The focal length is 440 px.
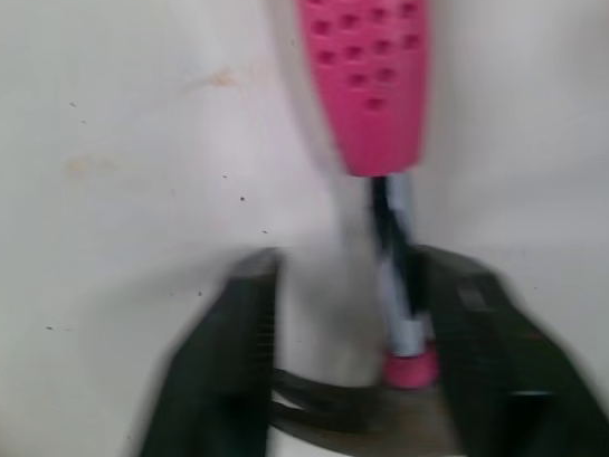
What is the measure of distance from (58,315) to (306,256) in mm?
61

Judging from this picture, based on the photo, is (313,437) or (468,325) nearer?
(468,325)

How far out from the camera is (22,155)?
9.0 cm

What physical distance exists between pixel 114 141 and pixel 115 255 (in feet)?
0.09

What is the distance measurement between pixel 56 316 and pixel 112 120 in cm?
5.1

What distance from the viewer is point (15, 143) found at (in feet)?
0.29

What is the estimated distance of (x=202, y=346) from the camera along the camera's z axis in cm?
6.8

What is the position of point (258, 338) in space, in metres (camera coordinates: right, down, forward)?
(-0.007, 0.018, 0.071)

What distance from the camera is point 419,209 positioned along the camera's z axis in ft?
0.30

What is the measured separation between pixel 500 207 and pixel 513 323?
0.104 ft

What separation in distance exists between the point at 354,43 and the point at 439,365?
56 mm

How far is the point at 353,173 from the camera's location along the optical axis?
84 millimetres

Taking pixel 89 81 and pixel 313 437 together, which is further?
pixel 313 437

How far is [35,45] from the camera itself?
8.0cm

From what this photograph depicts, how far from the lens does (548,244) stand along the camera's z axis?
9.4cm

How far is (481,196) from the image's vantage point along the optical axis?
0.09m

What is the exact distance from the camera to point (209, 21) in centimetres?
7.8

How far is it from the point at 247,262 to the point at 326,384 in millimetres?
39

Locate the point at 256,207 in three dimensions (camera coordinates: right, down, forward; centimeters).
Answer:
(-1.0, -0.5, 9.3)

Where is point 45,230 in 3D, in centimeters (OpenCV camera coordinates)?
(-5.7, 0.0, 9.6)
